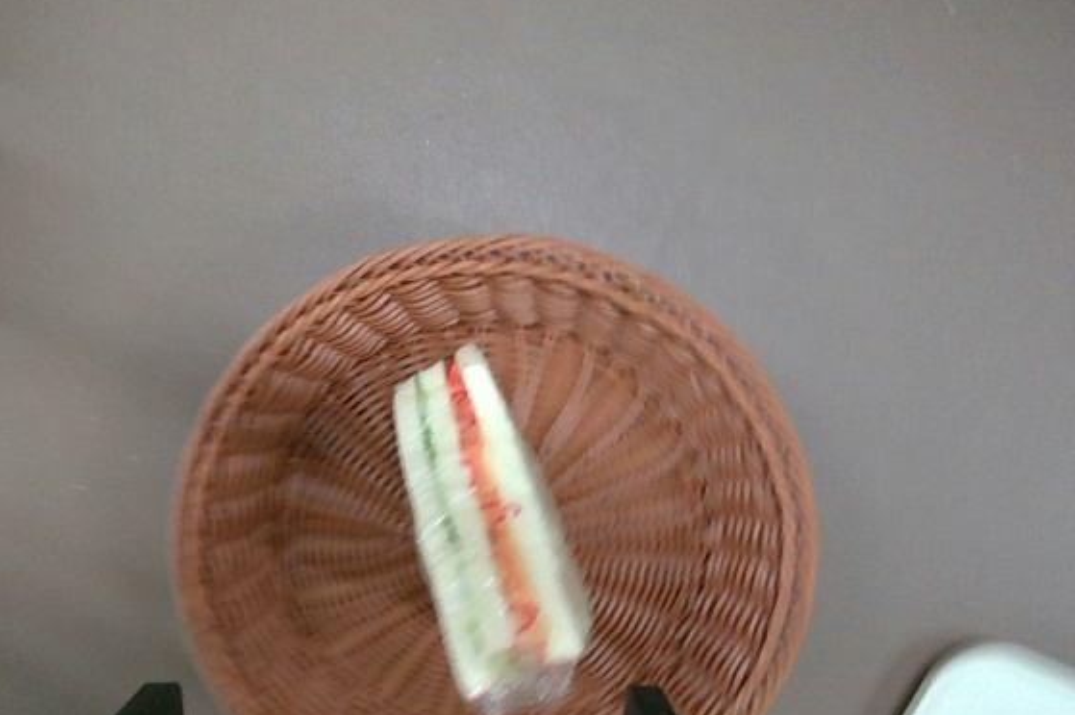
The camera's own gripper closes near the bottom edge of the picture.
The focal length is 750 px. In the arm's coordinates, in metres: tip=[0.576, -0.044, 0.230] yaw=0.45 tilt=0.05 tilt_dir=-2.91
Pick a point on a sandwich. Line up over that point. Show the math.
Sandwich: at (487, 544)
Going straight down, the gripper lands at: (447, 539)
Gap right in the picture ≈ 0.016 m
Gap up in the picture ≈ -0.001 m
Picture right, in the arm's axes = (cos(yaw), sin(yaw)) = (cos(0.45), sin(0.45)) = (0.900, 0.435)
Picture up, in the arm's axes = (-sin(yaw), cos(yaw)) = (-0.435, 0.900)
Move = gap right * picture right + gap up * picture up = 0.016 * (0.900, 0.435) + (-0.001) * (-0.435, 0.900) = (0.015, 0.006) m
Goal = tip + move = (0.576, -0.044) + (0.015, 0.006) = (0.591, -0.038) m
Distance to move = sqrt(0.015^2 + 0.006^2) = 0.016 m
Already lined up (within 0.02 m)? 0.016 < 0.02, so yes
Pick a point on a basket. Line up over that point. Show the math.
Basket: at (287, 566)
Going straight down, the gripper lands at: (447, 539)
Gap right in the picture ≈ -0.088 m
Gap up in the picture ≈ -0.038 m
Picture right, in the arm's axes = (cos(yaw), sin(yaw)) = (cos(0.45), sin(0.45)) = (0.900, 0.435)
Picture up, in the arm's axes = (-sin(yaw), cos(yaw)) = (-0.435, 0.900)
Move = gap right * picture right + gap up * picture up = -0.088 * (0.900, 0.435) + (-0.038) * (-0.435, 0.900) = (-0.063, -0.072) m
Goal = tip + move = (0.576, -0.044) + (-0.063, -0.072) = (0.513, -0.116) m
Distance to move = sqrt((-0.063)^2 + (-0.072)^2) = 0.096 m
Already lined up (within 0.02 m)? 0.096 >= 0.02, so no
